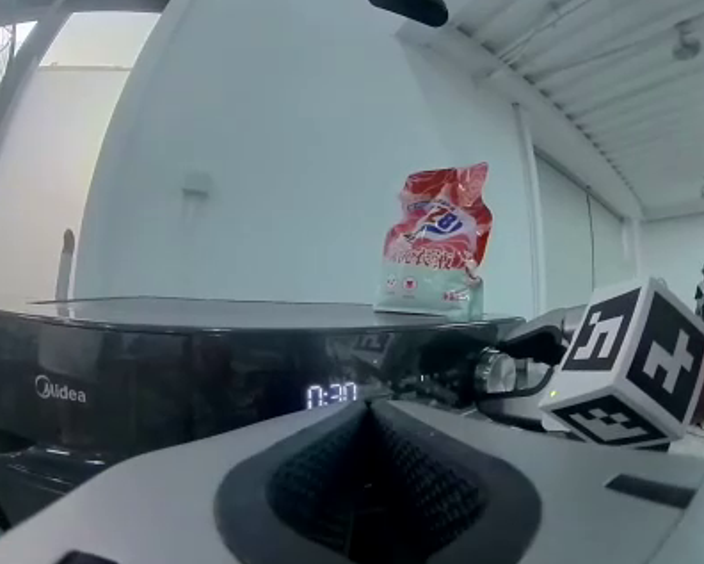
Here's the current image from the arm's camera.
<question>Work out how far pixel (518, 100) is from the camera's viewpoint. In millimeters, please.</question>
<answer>1678 millimeters</answer>
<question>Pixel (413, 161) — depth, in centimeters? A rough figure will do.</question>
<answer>123 centimeters</answer>
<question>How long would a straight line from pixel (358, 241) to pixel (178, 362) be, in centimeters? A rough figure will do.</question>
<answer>98 centimeters</answer>
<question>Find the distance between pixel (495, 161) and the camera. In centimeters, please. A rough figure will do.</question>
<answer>152 centimeters</answer>
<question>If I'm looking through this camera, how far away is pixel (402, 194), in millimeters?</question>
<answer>482 millimeters</answer>
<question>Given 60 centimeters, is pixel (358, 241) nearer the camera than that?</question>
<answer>No</answer>
